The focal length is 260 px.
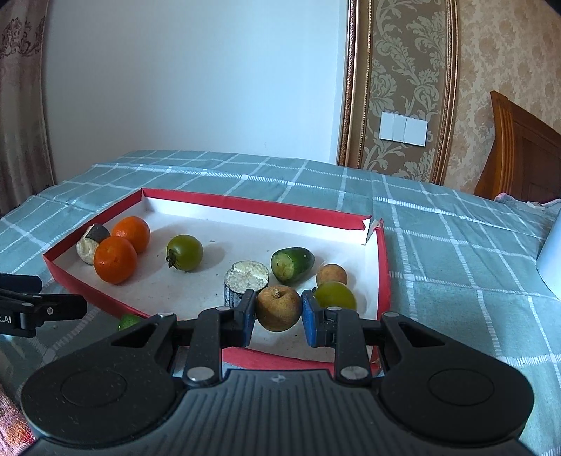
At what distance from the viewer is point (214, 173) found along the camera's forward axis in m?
0.498

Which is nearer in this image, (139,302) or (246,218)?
(139,302)

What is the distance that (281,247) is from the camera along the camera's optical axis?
0.280 metres

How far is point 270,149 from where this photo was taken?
0.860 metres

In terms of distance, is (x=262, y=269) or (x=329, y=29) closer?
(x=262, y=269)

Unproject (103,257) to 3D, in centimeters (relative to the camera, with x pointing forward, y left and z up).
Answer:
(19.8, 15.7, -2.2)

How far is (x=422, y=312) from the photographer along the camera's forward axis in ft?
0.670

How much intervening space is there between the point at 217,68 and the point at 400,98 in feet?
1.949

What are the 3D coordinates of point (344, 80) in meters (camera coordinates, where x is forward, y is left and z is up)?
(0.658, -0.196, 0.449)

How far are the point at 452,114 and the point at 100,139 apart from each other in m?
1.322

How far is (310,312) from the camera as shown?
0.105 m

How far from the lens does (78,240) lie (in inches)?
9.28

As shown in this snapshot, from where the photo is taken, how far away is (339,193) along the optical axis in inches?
17.02

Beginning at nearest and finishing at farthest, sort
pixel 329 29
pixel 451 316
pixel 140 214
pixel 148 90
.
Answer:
pixel 451 316
pixel 140 214
pixel 329 29
pixel 148 90

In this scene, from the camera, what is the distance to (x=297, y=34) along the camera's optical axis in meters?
0.663

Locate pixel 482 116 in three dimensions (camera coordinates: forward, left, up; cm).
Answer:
(71.7, -80.3, 46.2)

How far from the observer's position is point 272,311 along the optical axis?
4.72 inches

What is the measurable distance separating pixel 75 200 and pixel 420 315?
21.64 inches

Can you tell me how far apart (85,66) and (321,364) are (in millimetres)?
1201

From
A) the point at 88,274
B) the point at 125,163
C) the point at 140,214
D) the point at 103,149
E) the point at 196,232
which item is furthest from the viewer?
the point at 103,149

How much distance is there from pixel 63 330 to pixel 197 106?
81.7 cm

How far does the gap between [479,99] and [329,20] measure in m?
0.641
